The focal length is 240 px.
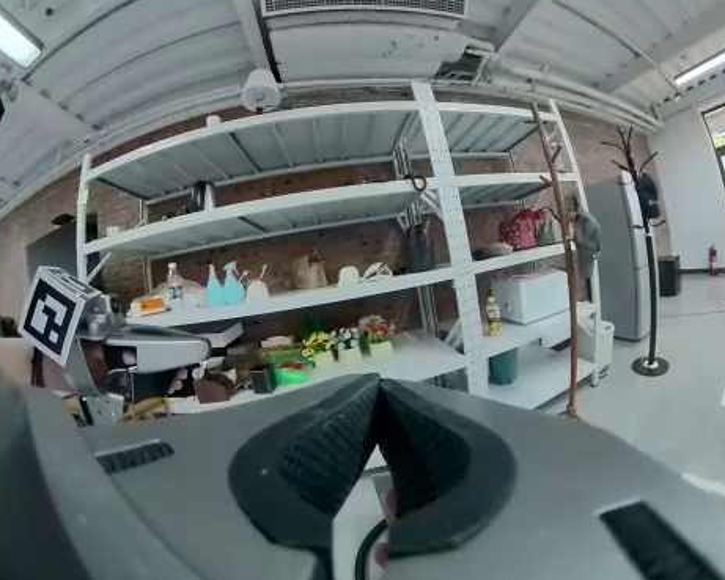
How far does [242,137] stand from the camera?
101.1 centimetres

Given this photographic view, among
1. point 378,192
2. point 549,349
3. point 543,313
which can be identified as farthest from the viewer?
point 549,349

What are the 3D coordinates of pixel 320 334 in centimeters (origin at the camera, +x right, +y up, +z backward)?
(-23.4, -24.3, -130.9)

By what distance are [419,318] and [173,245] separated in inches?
67.64

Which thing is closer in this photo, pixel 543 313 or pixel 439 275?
pixel 439 275

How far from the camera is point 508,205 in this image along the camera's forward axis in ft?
5.477

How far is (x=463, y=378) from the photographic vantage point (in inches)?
55.85

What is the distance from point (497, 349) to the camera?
1.071m

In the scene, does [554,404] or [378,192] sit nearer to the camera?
[378,192]

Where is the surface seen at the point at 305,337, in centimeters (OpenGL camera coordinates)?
(-33.5, -28.1, -140.2)

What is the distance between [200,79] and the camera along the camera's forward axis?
133.3cm

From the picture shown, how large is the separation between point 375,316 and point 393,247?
540mm

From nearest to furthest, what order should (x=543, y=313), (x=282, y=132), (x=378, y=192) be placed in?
(x=378, y=192)
(x=282, y=132)
(x=543, y=313)

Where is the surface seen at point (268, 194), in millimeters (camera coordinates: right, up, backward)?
(-670, 655, -1533)

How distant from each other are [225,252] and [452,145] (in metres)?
1.780

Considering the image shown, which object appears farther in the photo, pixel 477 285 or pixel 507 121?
pixel 477 285

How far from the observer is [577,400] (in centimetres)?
115.8

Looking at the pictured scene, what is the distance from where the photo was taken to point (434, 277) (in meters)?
1.005

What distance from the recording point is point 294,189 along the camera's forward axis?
1.541 metres

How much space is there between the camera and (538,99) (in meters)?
1.546

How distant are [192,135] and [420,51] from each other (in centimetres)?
155.4

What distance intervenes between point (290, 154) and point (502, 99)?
6.742 feet

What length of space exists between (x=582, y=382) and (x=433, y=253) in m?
1.541
